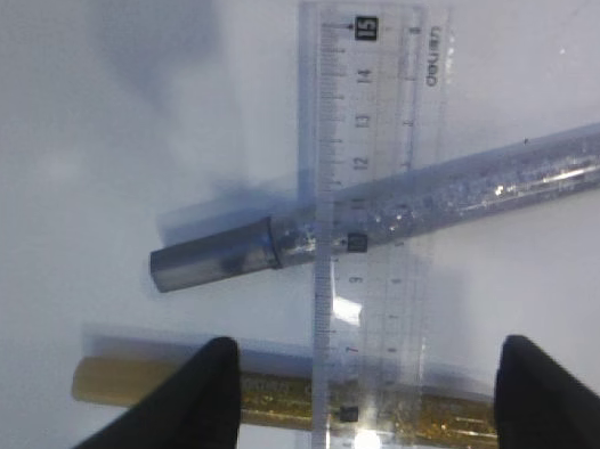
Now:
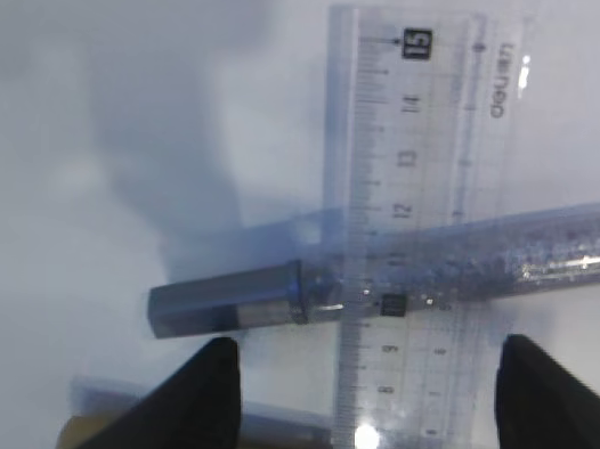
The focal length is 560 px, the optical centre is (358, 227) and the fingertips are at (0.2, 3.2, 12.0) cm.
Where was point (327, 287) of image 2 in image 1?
[294, 237]
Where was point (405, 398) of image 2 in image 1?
[369, 322]
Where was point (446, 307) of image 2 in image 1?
[400, 242]
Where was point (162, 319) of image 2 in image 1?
[162, 277]
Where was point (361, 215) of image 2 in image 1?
[328, 168]
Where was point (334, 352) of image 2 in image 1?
[310, 285]
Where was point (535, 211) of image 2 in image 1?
[464, 158]
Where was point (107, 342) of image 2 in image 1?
[114, 295]
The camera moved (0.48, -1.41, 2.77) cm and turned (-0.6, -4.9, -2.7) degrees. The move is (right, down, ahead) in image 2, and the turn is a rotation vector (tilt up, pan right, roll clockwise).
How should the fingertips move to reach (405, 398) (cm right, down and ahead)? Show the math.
Match in image 1: (369, 322)
Lens distortion: small
With the camera's turn undone = (369, 322) rotated by (0.6, 4.9, 2.7) degrees = (413, 318)
Disparity in y = 318 − 398 = -80 px
Pixels from centre = 318 − 227 = 91 px
Depth = (focal length × move down − pixels from centre × move ahead) ÷ disparity = (560 × (-1.41) − 91 × 2.77) ÷ (-80) = (-789.6 − 252.07) ÷ (-80) = -1041.67 ÷ (-80) = 13.0 cm
Right of the camera = (x − centre x) × depth ÷ focal length = (405 − 358) × 13.0 ÷ 560 = 1.1 cm
Down from the camera = (y − centre y) × depth ÷ focal length = (398 − 227) × 13.0 ÷ 560 = 4.0 cm
Offset = (right, down, depth) − fingertips = (1.1, 4.0, 13.0) − (0.2, 3.2, 12.0) = (0.9, 0.8, 1.0) cm
Between the fingers? maybe
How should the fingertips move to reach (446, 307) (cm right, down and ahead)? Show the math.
Match in image 1: (400, 242)
Lens distortion: small
With the camera's turn undone = (400, 242) rotated by (0.6, 4.9, 2.7) degrees = (448, 239)
Disparity in y = 239 − 307 = -68 px
Pixels from centre = 239 − 227 = 12 px
Depth = (focal length × move down − pixels from centre × move ahead) ÷ disparity = (560 × (-1.41) − 12 × 2.77) ÷ (-68) = (-789.6 − 33.24) ÷ (-68) = -822.84 ÷ (-68) = 12.1 cm
Right of the camera = (x − centre x) × depth ÷ focal length = (446 − 358) × 12.1 ÷ 560 = 1.9 cm
Down from the camera = (y − centre y) × depth ÷ focal length = (307 − 227) × 12.1 ÷ 560 = 1.7 cm
Offset = (right, down, depth) − fingertips = (1.9, 1.7, 12.1) − (0.2, 3.2, 12.0) = (1.7, -1.5, 0.1) cm
Between the fingers? maybe
